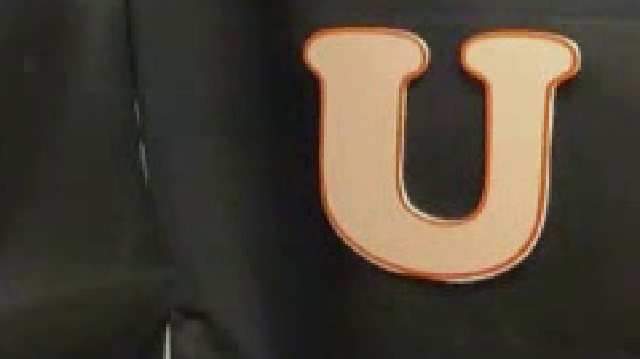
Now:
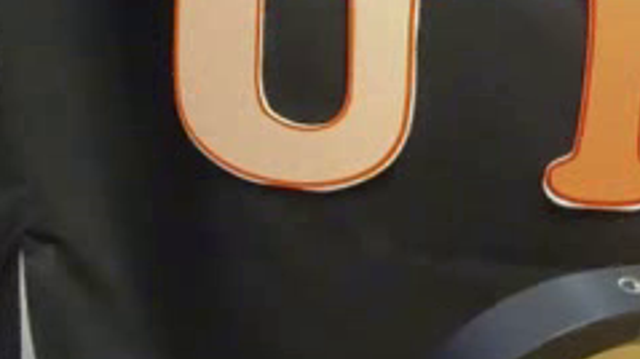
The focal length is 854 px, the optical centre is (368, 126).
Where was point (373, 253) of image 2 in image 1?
[505, 342]
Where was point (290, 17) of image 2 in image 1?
[430, 118]
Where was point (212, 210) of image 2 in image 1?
[353, 297]
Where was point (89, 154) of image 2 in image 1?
[238, 237]
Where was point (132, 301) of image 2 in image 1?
out of view
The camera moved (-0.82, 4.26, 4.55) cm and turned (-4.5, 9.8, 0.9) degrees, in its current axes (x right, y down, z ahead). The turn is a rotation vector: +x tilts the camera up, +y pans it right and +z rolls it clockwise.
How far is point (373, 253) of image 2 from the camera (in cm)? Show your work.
In image 1: (505, 342)
Lens distortion: too large to triangulate
Depth ≈ 90.0 cm
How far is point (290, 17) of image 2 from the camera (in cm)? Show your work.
In image 1: (430, 118)
Lens distortion: too large to triangulate
Depth ≈ 88.6 cm
